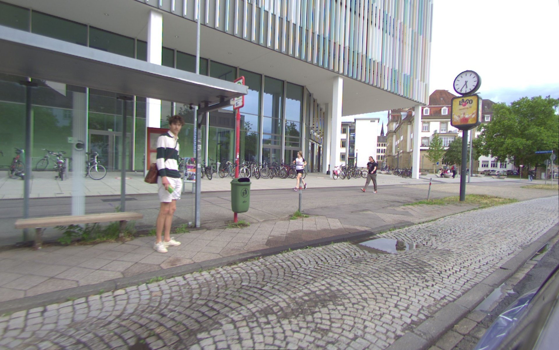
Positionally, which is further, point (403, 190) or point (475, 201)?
point (403, 190)

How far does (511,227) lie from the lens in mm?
7425

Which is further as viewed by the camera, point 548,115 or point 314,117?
point 548,115

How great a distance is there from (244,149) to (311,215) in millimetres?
64206

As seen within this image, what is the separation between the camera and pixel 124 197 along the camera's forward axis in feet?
16.3

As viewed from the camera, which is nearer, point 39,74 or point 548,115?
point 39,74

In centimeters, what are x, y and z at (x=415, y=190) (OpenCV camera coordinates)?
(784, 99, 1625)

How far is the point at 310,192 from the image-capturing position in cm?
1218

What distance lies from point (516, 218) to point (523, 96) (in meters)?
66.7

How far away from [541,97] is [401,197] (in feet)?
210

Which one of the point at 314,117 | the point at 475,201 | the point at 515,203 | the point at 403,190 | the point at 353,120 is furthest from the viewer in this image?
the point at 353,120

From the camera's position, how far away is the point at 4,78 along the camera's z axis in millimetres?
3923

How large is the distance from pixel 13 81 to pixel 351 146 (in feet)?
240

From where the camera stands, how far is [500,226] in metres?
7.56

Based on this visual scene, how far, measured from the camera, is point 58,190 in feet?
30.2

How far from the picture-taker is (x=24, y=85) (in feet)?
13.3

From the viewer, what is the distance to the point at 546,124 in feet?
184

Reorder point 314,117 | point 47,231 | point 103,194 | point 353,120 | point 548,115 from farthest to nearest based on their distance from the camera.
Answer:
point 353,120 → point 548,115 → point 314,117 → point 103,194 → point 47,231

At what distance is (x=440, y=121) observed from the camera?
7773 centimetres

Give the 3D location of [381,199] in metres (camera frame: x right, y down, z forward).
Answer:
(4.15, 1.06, 11.33)

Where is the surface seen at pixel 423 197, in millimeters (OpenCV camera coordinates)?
(6648, 1112, 13008)

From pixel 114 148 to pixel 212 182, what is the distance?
9428 mm

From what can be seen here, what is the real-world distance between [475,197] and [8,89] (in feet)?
74.3
